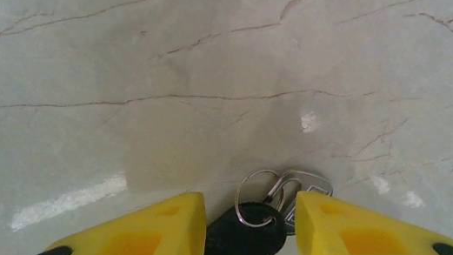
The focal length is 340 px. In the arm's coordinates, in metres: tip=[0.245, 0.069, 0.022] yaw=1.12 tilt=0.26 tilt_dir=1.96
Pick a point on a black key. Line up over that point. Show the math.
Black key: at (243, 246)
Going straight down, the gripper lands at: (242, 183)
Offset right in the picture ≈ -0.001 m
Offset up in the picture ≈ -0.016 m
Picture right, in the arm's axes = (cos(yaw), sin(yaw)) = (cos(1.12), sin(1.12)) = (0.436, 0.900)
Picture up, in the arm's axes = (-sin(yaw), cos(yaw)) = (-0.900, 0.436)
Move = offset right · picture right + offset up · picture up = -0.001 · (0.436, 0.900) + (-0.016) · (-0.900, 0.436) = (0.014, -0.008) m
Goal = tip + move = (0.245, 0.069) + (0.014, -0.008) = (0.259, 0.061) m
Length of the move = √(0.014² + (-0.008)²) = 0.016 m
Lined up to begin with (within 0.02 m)? 0.016 < 0.02, so yes
